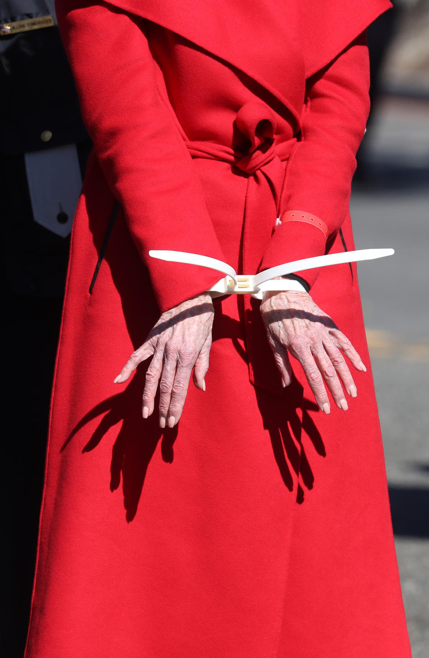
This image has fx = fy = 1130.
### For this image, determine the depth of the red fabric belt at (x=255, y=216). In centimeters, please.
141.5 centimeters

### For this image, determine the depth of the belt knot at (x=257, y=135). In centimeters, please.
140.5 centimeters

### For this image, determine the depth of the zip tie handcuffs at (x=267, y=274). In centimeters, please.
134.0 centimeters

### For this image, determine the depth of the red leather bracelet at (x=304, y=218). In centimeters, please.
138.5 centimeters

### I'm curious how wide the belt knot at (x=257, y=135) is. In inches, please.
1.7 inches

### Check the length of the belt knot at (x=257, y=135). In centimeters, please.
8.5 centimeters

